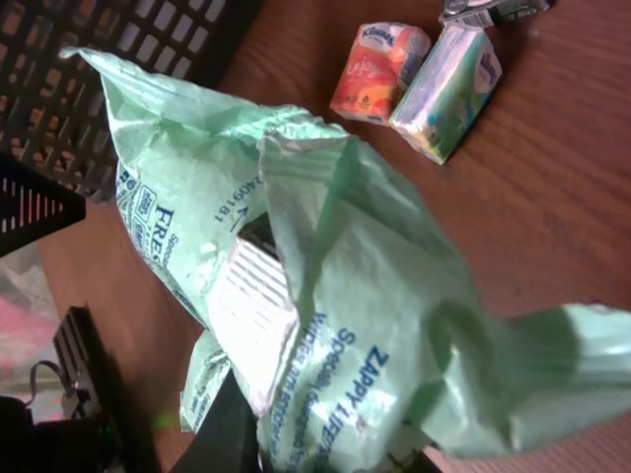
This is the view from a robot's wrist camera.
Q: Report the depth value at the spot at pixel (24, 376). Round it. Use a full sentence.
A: The photo places the spot at pixel (24, 376) at a depth of 98 cm.
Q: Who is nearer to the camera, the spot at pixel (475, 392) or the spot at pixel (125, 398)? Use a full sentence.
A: Comparing how far the spot at pixel (475, 392) and the spot at pixel (125, 398) are from the camera, the nearer is the spot at pixel (475, 392).
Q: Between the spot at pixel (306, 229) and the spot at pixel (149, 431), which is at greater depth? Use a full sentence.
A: Checking the spot at pixel (306, 229) against the spot at pixel (149, 431), the farther from the camera turns out to be the spot at pixel (149, 431).
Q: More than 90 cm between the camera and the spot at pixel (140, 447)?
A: no
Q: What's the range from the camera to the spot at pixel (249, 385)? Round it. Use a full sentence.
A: The spot at pixel (249, 385) sits 7 cm from the camera.
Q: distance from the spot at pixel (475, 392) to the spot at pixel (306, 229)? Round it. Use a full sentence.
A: Going straight from the spot at pixel (475, 392) to the spot at pixel (306, 229) covers 4 cm.
